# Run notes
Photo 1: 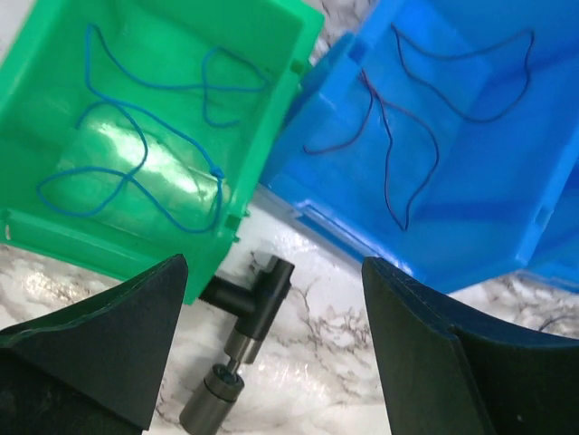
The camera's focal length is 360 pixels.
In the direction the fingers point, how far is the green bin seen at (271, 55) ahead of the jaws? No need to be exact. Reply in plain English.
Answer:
Projected onto the approach axis, the distance from the fingertips to the green bin seen at (271, 55) comes to 154 mm.
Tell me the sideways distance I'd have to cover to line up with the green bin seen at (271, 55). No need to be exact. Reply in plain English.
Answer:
The lateral move that lines the hand up with the green bin seen at (271, 55) is 7 mm left.
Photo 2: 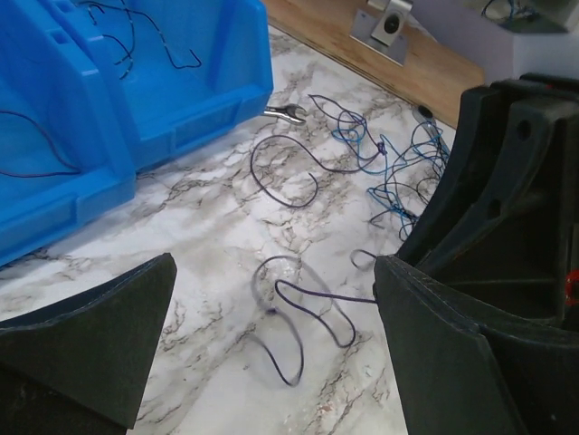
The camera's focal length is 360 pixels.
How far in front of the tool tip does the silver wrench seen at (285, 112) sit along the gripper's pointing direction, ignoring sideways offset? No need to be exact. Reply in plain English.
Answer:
The approach depth from the fingertips to the silver wrench seen at (285, 112) is about 280 mm.
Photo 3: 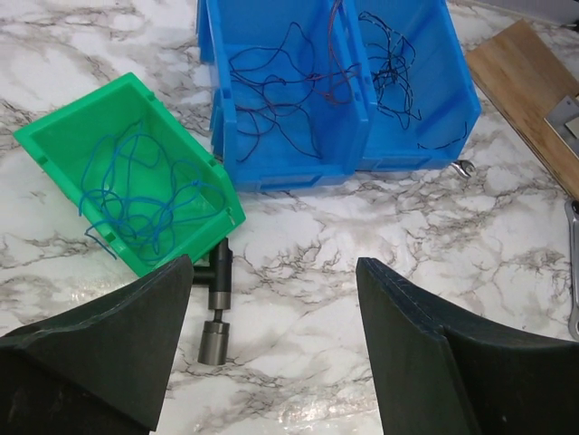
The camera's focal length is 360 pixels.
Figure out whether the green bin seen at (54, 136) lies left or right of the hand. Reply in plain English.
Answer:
In the photo, the green bin seen at (54, 136) is found to the left of the gripper.
